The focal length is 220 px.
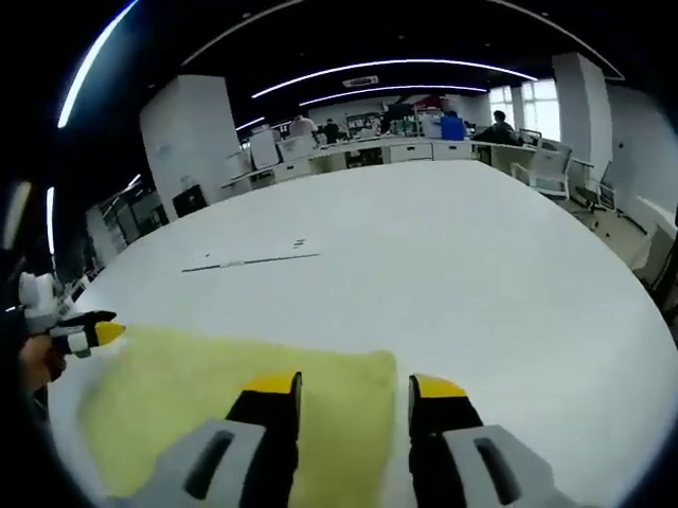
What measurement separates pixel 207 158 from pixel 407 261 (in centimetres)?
300.7

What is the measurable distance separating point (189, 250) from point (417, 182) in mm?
571

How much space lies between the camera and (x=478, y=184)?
1.398 feet

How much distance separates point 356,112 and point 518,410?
6.616m

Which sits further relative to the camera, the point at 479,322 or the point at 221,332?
the point at 221,332

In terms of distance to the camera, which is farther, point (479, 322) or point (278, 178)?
point (278, 178)

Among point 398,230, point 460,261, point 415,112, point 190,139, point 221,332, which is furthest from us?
point 415,112

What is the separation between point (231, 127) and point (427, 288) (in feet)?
11.502

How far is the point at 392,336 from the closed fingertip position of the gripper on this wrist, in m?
0.037

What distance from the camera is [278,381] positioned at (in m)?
0.091

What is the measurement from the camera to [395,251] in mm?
253

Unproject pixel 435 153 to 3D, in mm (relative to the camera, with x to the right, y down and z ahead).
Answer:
(776, -1061, 1725)

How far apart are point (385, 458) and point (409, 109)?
620.4 cm

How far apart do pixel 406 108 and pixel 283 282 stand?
608.2 cm

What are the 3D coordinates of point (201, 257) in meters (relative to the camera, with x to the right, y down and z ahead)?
(-0.290, -0.025, 0.367)

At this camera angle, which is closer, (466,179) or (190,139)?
(466,179)

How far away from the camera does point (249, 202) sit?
680 millimetres

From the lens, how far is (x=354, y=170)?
0.725 metres

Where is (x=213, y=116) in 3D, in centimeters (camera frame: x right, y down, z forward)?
(-186.5, -210.0, 207.2)

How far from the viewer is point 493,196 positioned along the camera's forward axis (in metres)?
0.358

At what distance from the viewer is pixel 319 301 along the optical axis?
0.206m

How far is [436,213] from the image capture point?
324 millimetres

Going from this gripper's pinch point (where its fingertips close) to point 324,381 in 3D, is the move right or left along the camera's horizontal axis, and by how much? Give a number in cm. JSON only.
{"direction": "left", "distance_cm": 2.8}

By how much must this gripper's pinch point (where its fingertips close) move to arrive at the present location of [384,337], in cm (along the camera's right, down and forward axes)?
(1.4, -0.6, 3.2)

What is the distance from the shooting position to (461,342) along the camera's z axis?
13.9 cm

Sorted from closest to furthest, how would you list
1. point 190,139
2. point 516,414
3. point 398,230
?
point 516,414, point 398,230, point 190,139

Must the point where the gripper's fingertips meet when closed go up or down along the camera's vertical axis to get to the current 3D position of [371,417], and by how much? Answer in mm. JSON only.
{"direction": "down", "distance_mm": 30}
